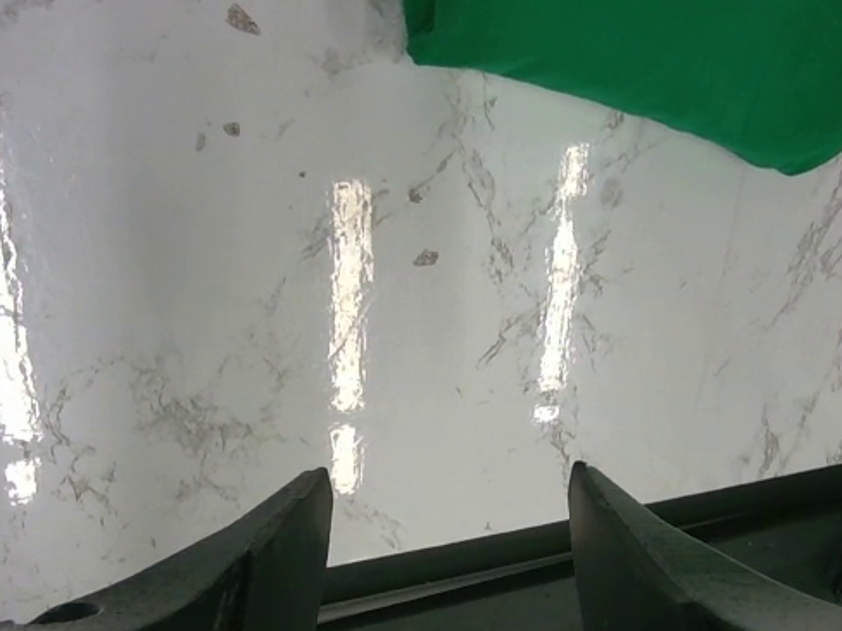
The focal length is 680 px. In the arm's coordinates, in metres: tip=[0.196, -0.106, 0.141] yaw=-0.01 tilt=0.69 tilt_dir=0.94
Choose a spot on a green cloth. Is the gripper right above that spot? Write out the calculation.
Green cloth: at (758, 68)
Going straight down, the gripper lands at: (303, 343)
Gap right in the image ≈ 0.201 m
Gap up in the image ≈ 0.105 m
Image right, in the arm's axes = (cos(yaw), sin(yaw)) = (cos(-0.01), sin(-0.01)) = (1.000, -0.010)
Image up, in the arm's axes = (-sin(yaw), cos(yaw)) = (0.010, 1.000)
Move = gap right × image right + gap up × image up = 0.201 × (1.000, -0.010) + 0.105 × (0.010, 1.000) = (0.202, 0.103) m
Target = tip + move = (0.196, -0.106) + (0.202, 0.103) = (0.398, -0.003) m
Distance to move = √(0.202² + 0.103²) = 0.227 m
Lined up (within 0.02 m)? 0.227 ≥ 0.02, so no
